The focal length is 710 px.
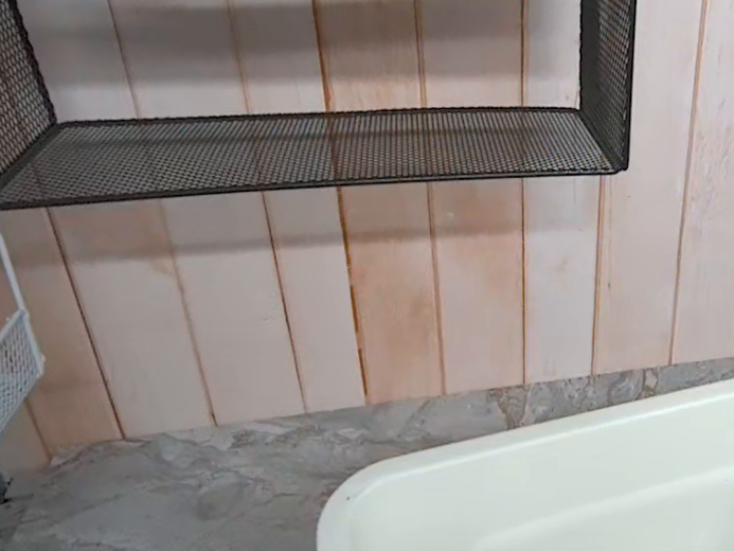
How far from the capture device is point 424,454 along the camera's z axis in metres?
0.348

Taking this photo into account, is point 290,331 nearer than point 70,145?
No

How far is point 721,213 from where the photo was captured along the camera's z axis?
56.7cm

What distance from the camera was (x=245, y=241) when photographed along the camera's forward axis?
0.592 metres

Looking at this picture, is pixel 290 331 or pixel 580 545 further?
pixel 290 331

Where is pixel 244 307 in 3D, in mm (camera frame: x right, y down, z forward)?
(-86, 24, 617)

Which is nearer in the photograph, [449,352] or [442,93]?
[442,93]

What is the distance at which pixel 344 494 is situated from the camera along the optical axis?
0.341m

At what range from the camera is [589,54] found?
436 millimetres

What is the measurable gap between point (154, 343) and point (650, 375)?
0.411m

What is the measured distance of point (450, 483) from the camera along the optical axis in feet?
1.134

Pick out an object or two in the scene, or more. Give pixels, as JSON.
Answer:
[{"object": "black mesh shelf", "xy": [325, 154]}]

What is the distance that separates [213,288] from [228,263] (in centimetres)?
2.3

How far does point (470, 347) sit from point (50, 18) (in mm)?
359

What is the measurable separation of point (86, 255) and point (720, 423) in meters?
0.458

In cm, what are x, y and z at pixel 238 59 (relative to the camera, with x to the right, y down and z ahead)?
(-7.8, -13.6, 53.3)

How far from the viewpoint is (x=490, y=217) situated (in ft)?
1.895

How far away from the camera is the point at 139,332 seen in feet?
2.056
